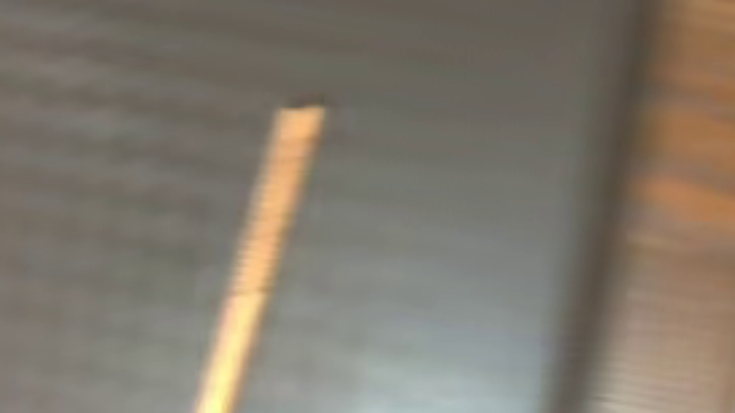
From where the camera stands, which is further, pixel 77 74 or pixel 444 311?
pixel 77 74

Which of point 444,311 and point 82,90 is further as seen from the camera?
point 82,90

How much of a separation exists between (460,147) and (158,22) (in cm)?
12.8

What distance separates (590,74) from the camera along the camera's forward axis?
0.298 metres

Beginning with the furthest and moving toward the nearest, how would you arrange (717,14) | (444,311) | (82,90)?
(82,90)
(444,311)
(717,14)

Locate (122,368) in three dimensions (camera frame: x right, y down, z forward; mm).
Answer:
(-92, 63, 367)

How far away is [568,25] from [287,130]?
11.1 centimetres

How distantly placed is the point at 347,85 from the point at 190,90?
6.3 centimetres

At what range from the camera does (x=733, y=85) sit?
28.2 centimetres

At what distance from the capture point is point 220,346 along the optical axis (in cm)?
35.2

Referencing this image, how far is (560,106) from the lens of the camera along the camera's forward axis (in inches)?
11.90

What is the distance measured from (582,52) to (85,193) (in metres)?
0.201

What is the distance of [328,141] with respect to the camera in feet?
1.091

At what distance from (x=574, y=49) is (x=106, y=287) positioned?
0.204 metres

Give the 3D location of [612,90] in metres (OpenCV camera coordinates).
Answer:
(0.086, -0.041, 0.295)

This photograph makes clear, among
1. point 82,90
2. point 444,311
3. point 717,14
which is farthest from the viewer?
point 82,90

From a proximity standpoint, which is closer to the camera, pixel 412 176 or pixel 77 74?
pixel 412 176

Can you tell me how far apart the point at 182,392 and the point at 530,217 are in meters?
0.153

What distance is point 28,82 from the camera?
37.3cm

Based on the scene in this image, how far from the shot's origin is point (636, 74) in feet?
0.961

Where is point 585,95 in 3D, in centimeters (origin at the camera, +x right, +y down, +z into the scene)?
(7.7, -3.9, 29.9)

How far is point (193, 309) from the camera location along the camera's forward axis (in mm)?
355

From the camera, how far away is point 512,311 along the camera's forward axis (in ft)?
1.025
